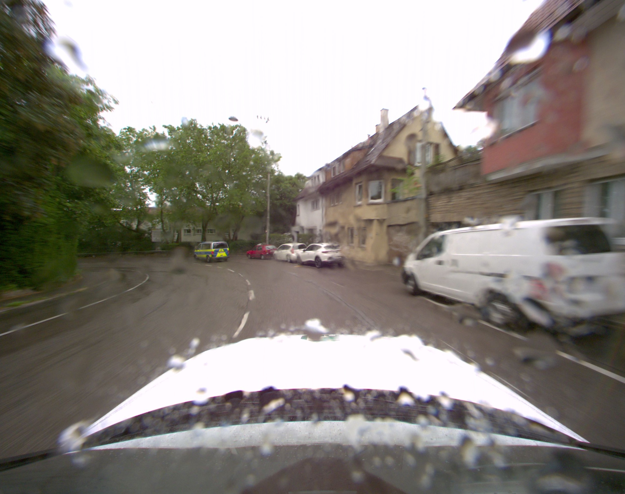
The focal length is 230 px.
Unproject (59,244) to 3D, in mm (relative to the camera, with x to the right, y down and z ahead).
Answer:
(-11448, -65, 10391)

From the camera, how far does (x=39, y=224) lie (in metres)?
8.85

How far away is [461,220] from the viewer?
9692mm

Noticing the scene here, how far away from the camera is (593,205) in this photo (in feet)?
19.3

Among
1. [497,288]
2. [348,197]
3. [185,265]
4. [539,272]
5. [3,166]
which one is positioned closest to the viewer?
[539,272]

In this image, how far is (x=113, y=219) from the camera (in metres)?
31.8

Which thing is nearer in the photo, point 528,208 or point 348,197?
point 528,208

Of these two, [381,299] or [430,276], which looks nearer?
[430,276]

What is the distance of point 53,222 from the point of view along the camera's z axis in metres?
9.74

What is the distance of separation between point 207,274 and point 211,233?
1203 inches

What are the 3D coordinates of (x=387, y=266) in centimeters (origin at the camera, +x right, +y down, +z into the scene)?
(385, 113, 1271)

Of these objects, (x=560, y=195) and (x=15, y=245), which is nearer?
(x=560, y=195)

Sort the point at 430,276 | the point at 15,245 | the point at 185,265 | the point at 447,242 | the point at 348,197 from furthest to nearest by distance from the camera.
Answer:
the point at 185,265
the point at 348,197
the point at 15,245
the point at 430,276
the point at 447,242

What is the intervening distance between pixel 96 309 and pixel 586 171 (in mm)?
13187

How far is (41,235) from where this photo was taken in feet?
30.5

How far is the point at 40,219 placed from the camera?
9.11 meters

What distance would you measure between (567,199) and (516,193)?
4.90 feet

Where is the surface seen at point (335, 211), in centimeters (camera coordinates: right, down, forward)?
(162, -286, 1992)

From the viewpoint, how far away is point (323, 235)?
73.4 ft

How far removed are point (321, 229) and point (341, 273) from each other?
11.8 meters

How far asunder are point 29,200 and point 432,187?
14891mm

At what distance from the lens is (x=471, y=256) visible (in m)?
4.61

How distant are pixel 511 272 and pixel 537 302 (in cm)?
53
